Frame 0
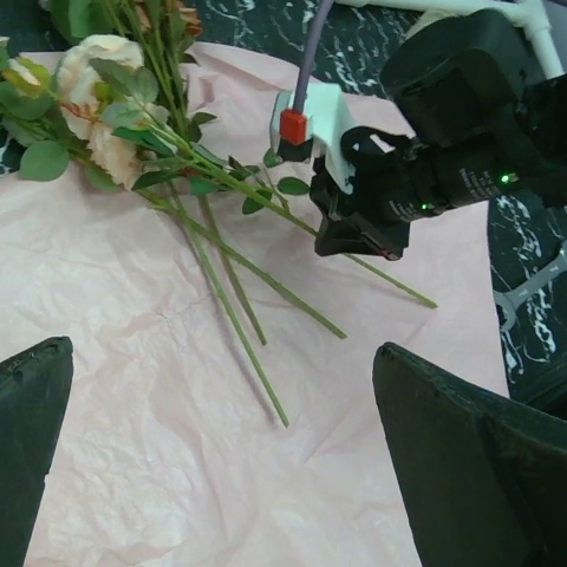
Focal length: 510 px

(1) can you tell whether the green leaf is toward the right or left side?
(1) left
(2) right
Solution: 1
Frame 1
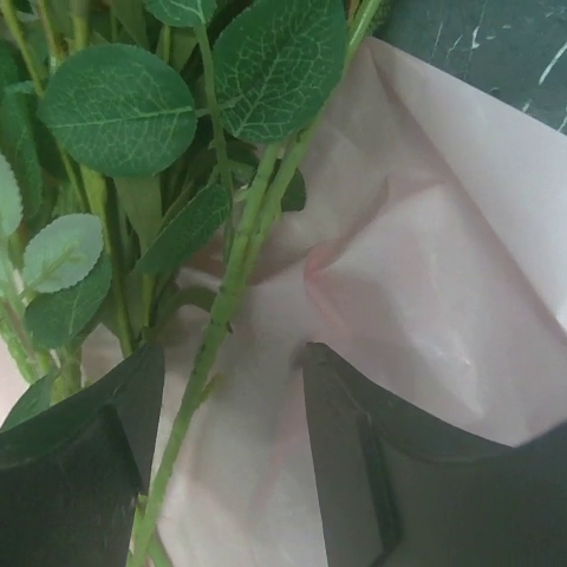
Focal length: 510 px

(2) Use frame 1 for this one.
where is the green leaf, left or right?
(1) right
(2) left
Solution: 2
